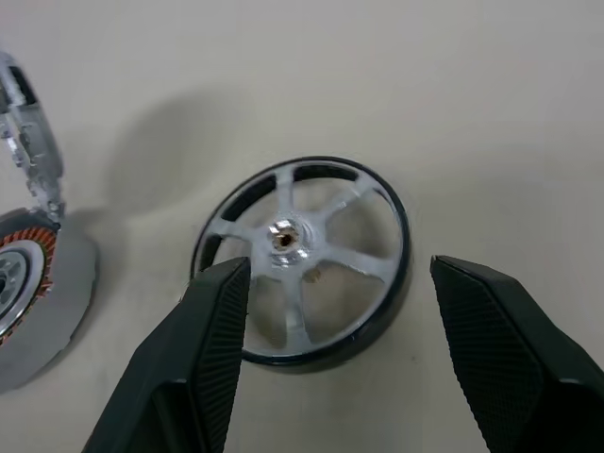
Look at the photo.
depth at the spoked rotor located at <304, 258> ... 14 cm
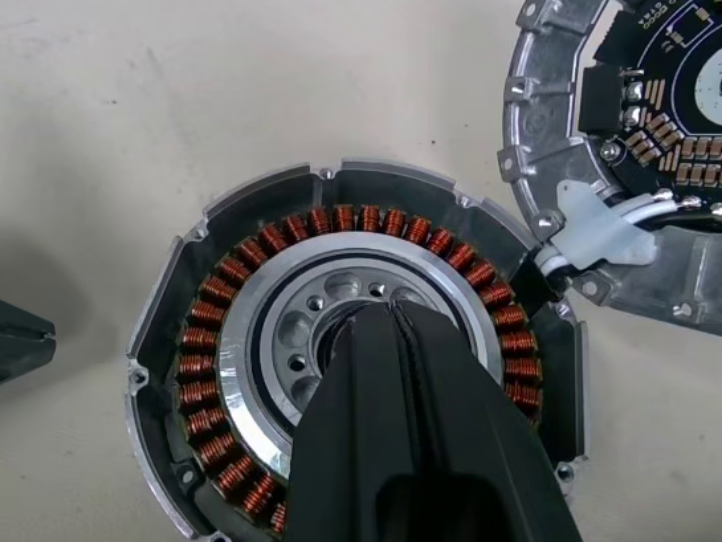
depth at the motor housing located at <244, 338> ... 11 cm
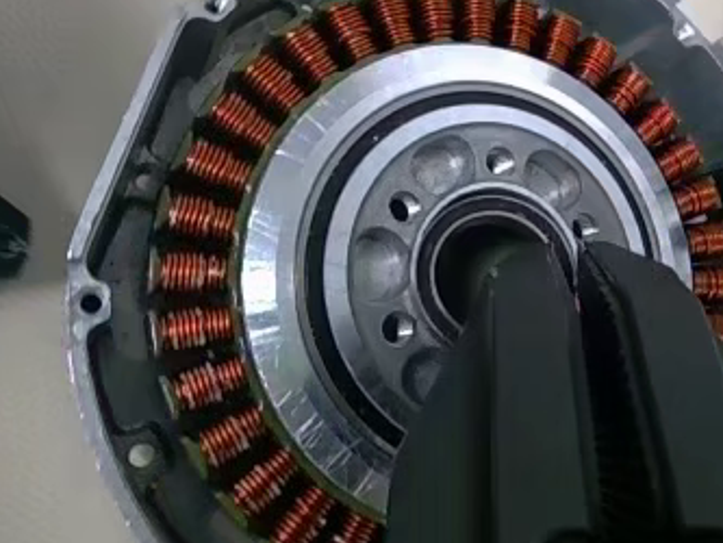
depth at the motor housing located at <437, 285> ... 10 cm
